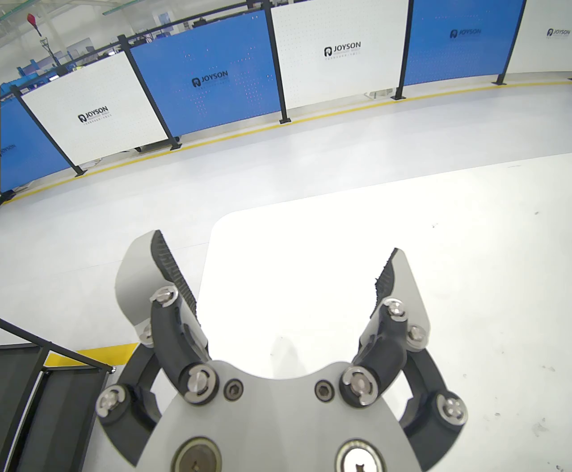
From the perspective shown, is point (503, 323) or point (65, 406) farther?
point (65, 406)

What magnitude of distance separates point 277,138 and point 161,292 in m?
2.482

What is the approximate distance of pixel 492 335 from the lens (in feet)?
0.731

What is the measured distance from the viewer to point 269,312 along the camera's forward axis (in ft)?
0.960

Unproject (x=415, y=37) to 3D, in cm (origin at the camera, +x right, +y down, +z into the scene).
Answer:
(148.6, -220.8, 210.9)

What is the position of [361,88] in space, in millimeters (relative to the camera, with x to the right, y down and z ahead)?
(985, -1824, 2456)

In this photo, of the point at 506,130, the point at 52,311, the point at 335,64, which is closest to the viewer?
the point at 52,311

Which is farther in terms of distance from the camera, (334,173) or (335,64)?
(335,64)

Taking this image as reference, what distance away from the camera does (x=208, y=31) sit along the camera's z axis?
6.243 ft

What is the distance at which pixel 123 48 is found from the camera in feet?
6.231

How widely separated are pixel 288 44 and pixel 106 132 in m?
2.247

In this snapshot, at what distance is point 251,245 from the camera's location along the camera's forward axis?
0.383 metres

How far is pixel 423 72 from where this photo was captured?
2.366 metres

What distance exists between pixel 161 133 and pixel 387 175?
2.520 m

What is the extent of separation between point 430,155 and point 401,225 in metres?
1.743

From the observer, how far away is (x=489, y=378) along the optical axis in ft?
0.646

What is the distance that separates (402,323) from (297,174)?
1.763 m

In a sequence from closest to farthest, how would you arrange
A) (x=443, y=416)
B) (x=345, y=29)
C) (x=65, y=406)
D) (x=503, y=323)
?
(x=443, y=416) < (x=503, y=323) < (x=65, y=406) < (x=345, y=29)

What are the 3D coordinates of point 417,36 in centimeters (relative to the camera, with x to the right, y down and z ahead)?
(149.7, -221.3, 210.0)

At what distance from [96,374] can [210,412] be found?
1315mm

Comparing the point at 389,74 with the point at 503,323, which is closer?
the point at 503,323

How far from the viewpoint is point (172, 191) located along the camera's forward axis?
6.266ft

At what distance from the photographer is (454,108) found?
2133mm
